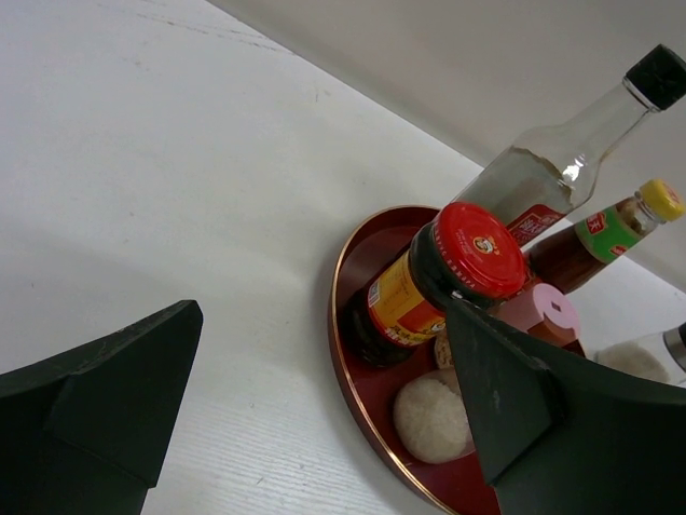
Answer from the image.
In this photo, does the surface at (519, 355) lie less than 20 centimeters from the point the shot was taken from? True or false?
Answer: True.
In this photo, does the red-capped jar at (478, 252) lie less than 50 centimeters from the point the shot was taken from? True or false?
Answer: True.
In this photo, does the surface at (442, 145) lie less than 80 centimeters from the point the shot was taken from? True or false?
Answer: True.
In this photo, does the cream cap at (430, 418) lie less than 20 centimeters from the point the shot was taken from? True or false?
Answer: False.
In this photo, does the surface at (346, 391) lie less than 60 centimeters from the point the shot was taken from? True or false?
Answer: True.
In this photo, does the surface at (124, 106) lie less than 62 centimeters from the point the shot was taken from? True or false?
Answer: True.
